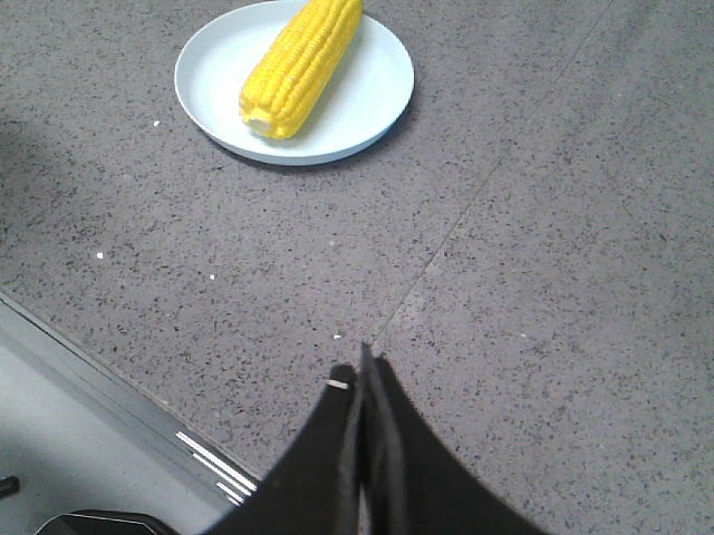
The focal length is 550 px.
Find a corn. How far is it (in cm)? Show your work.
Location: (281, 91)
Edge pixels: (272, 45), (329, 78)
Apparent span = sqrt((329 - 272)**2 + (78 - 45)**2) = 66 px
True span ~ 4.7 cm
Distance from the camera = focal length * true span / apparent span = 550 * 4.7 / 66 = 39.2 cm
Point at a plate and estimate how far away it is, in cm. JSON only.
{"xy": [368, 94], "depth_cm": 44.5}
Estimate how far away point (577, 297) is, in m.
0.353
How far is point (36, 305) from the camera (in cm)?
33.2
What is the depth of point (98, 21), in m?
0.485
